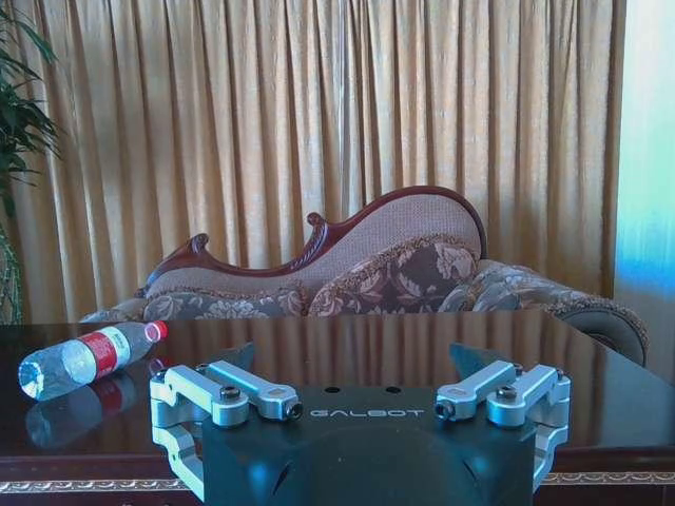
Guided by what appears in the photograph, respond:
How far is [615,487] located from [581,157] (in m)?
2.561

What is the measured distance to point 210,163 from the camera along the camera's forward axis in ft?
8.177

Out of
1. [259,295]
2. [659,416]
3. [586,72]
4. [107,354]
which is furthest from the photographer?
[586,72]

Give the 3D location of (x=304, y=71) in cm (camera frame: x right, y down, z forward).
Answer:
(-16.8, -108.0, 240.1)

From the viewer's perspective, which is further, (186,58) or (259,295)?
(186,58)

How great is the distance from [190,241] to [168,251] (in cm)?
64.4

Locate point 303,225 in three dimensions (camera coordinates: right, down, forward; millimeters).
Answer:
(-183, -188, 2533)

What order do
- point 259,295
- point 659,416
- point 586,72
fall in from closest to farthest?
point 659,416
point 259,295
point 586,72

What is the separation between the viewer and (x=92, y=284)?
2592 mm

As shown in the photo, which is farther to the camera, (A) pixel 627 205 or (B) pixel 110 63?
(B) pixel 110 63

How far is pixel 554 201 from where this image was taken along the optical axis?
250.9 centimetres

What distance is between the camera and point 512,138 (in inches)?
96.81

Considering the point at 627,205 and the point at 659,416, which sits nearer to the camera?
the point at 659,416

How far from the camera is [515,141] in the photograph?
8.087 feet

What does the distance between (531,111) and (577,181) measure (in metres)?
0.516

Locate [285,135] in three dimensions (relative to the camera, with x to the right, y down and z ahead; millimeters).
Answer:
(-283, -714, 2446)

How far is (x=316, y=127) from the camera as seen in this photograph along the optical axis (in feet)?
7.960

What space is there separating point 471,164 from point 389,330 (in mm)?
2035

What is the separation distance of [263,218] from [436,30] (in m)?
1.509

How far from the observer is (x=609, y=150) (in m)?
2.420

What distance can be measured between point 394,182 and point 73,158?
1.966 m

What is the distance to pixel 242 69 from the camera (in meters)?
2.409

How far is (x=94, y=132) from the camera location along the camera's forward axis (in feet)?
8.100
